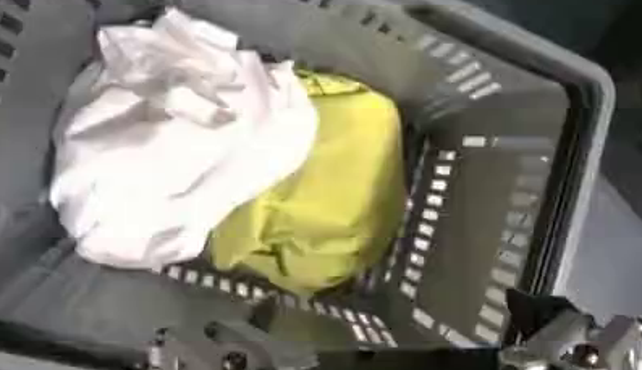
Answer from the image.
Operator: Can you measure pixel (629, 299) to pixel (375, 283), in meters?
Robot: 0.241m.
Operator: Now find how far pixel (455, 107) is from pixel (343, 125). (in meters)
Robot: 0.085m.
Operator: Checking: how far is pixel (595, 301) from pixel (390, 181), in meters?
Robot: 0.233m.
